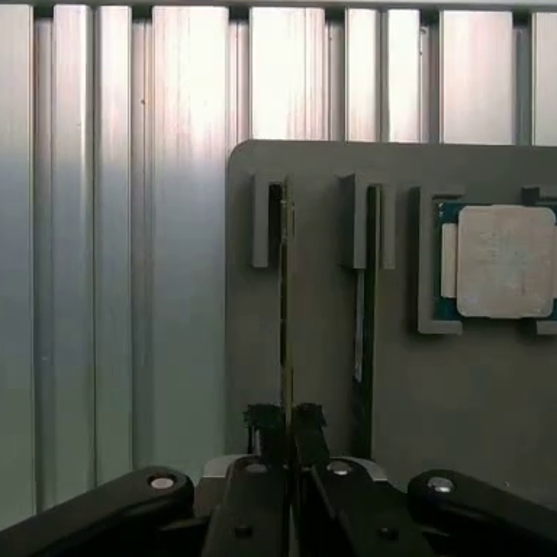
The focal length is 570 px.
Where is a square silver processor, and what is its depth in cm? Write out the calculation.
Position in the image: (508, 248)
Edge pixels: (504, 205), (504, 318)
Apparent size = 318 - 205 = 113 px
Physical size ≈ 4.4 cm
Distance from the camera = focal length × physical size / apparent size = 570 × 4.4 / 113 = 22.2 cm
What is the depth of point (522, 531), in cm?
8.6
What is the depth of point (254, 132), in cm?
23.5
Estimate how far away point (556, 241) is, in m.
0.22
